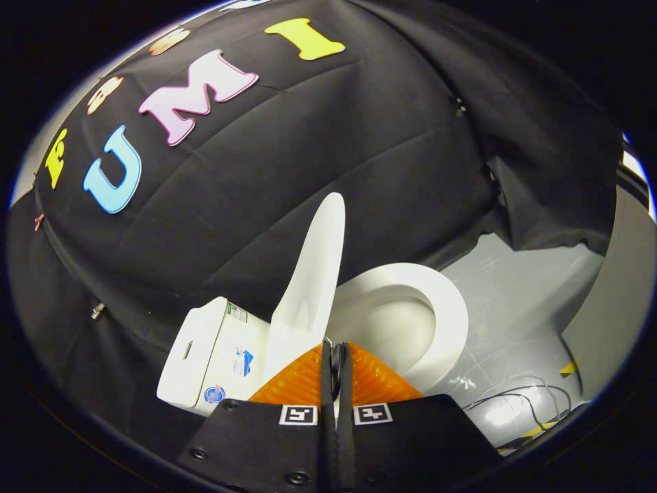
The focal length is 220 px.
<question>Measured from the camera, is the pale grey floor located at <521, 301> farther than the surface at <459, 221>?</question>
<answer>No</answer>
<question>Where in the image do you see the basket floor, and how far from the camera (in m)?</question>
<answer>This photo doesn't show any basket floor.</answer>
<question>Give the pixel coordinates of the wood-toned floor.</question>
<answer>I don't see any wood-toned floor in this image.</answer>
